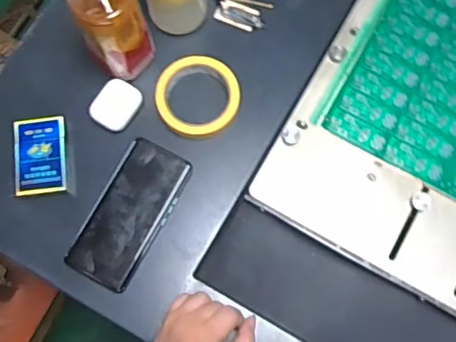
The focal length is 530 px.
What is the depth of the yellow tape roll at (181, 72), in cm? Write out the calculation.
Edge pixels: (153, 97), (240, 97)
Physical size across the view ≈ 10.3 cm
Apparent size = 240 − 153 = 87 px
Depth = focal length × physical size / apparent size = 530 × 10.3 / 87 = 62.7 cm
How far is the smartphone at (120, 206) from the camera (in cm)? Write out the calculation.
Edge pixels: (166, 150), (91, 280)
Physical size across the view ≈ 17.1 cm
Apparent size = √((166 − 91)² + (280 − 150)²) = 150 px
Depth = focal length × physical size / apparent size = 530 × 17.1 / 150 = 60.4 cm
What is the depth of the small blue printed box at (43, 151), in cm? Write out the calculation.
Edge pixels: (40, 118), (40, 195)
Physical size across the view ≈ 9.0 cm
Apparent size = 195 − 118 = 77 px
Depth = focal length × physical size / apparent size = 530 × 9.0 / 77 = 61.9 cm
